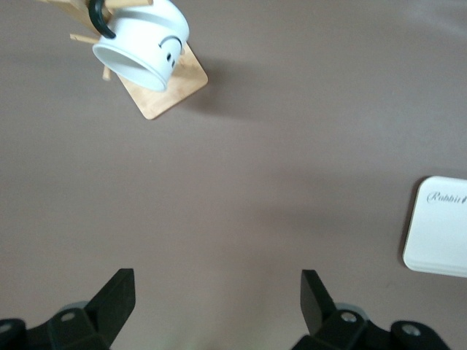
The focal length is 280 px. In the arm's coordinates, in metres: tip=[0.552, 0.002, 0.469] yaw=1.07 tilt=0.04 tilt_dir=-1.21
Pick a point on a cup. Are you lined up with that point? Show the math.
Cup: at (143, 39)
Going straight down, the gripper lands at: (236, 181)
Error right in the image ≈ -0.095 m
Error up in the image ≈ 0.202 m
Image right, in the arm's axes = (cos(yaw), sin(yaw)) = (cos(1.07), sin(1.07)) = (0.480, 0.877)
Image up, in the arm's axes = (-sin(yaw), cos(yaw)) = (-0.877, 0.480)
Move = error right · image right + error up · image up = -0.095 · (0.480, 0.877) + 0.202 · (-0.877, 0.480) = (-0.223, 0.014) m
Target = tip + move = (0.552, 0.002) + (-0.223, 0.014) = (0.329, 0.016) m
Distance to move = √((-0.223)² + 0.014²) = 0.223 m
Lined up (within 0.02 m)? 0.223 ≥ 0.02, so no
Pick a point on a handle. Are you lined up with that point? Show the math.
Handle: at (99, 23)
Going straight down, the gripper lands at: (236, 181)
Error right in the image ≈ -0.139 m
Error up in the image ≈ 0.216 m
Image right, in the arm's axes = (cos(yaw), sin(yaw)) = (cos(1.07), sin(1.07)) = (0.480, 0.877)
Image up, in the arm's axes = (-sin(yaw), cos(yaw)) = (-0.877, 0.480)
Move = error right · image right + error up · image up = -0.139 · (0.480, 0.877) + 0.216 · (-0.877, 0.480) = (-0.256, -0.018) m
Target = tip + move = (0.552, 0.002) + (-0.256, -0.018) = (0.296, -0.016) m
Distance to move = √((-0.256)² + (-0.018)²) = 0.257 m
Lined up (within 0.02 m)? 0.257 ≥ 0.02, so no
